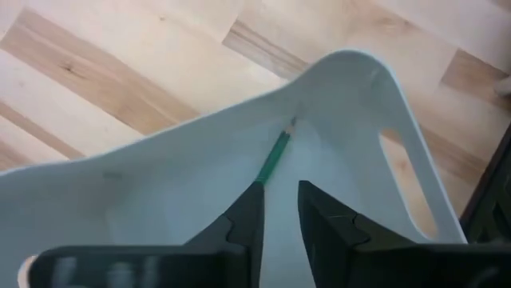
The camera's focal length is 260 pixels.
To line the gripper up with the grey bin located at <160, 172>, it needs to move eighty-one millimetres to the left.
The straight-line distance between the gripper tips and the green pencil located at <274, 156> is seventy-eight millimetres.
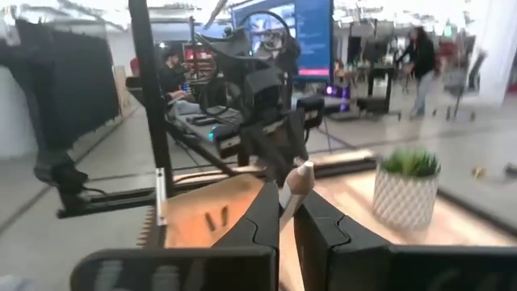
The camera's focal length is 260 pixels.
To line the gripper up with the pale pencil located at <298, 182>, it needs to move three millimetres to the right.
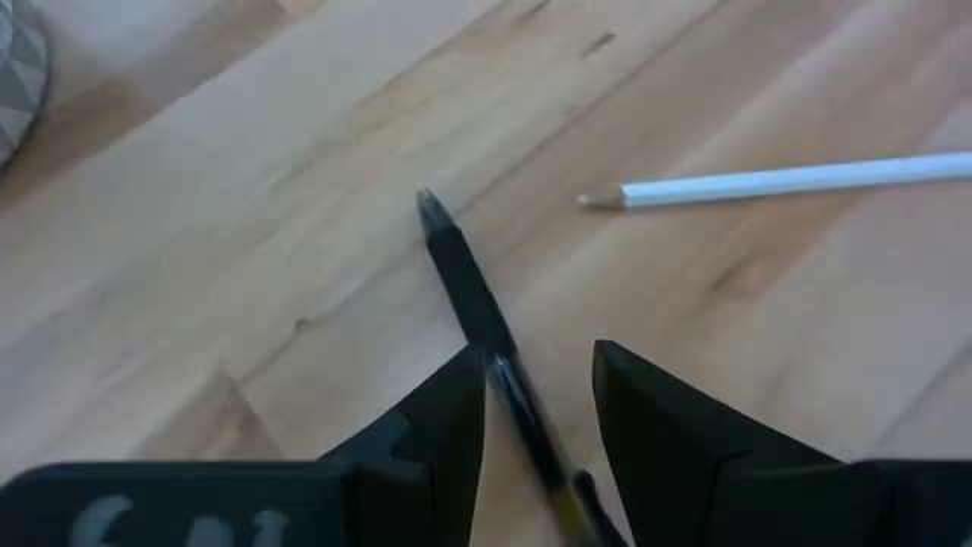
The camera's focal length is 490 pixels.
To line the gripper up with the white pencil located at <790, 181>, it needs to move seventy-eight millimetres to the right.
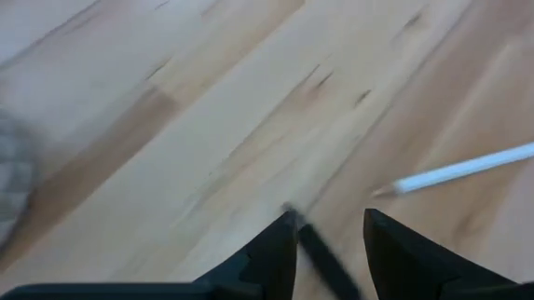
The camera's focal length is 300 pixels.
To line the gripper up with the white pencil, it needs to move ninety-two millimetres to the right.
